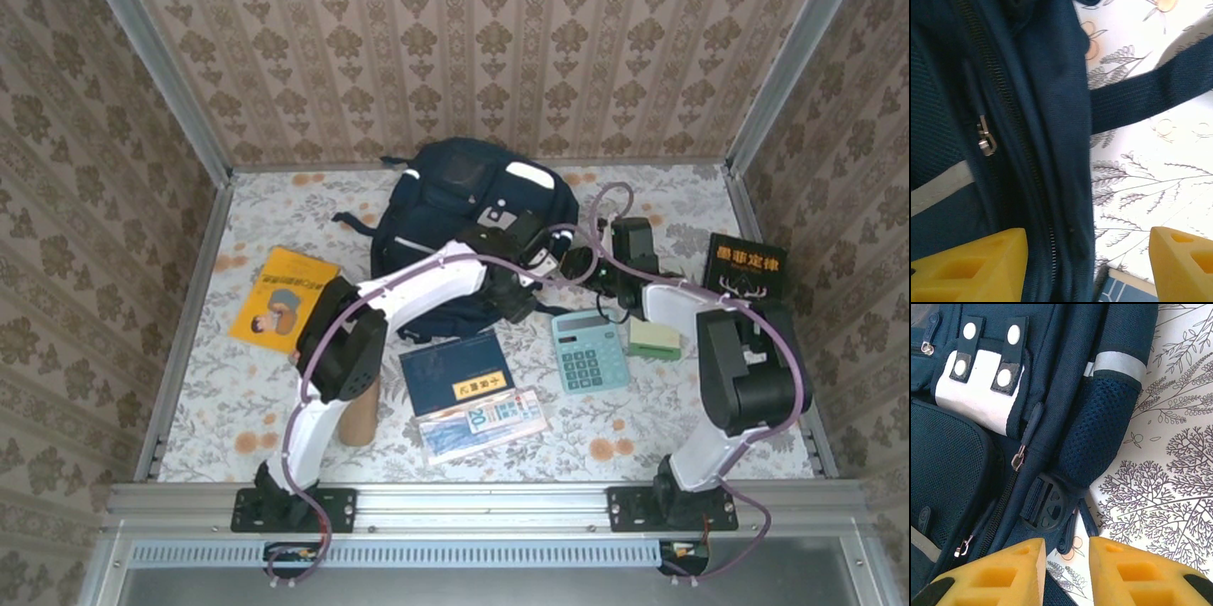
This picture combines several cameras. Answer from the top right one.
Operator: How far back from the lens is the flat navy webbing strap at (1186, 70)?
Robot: Approximately 0.133 metres
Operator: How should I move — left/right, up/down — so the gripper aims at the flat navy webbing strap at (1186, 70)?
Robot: 0.052 metres right, 0.049 metres up
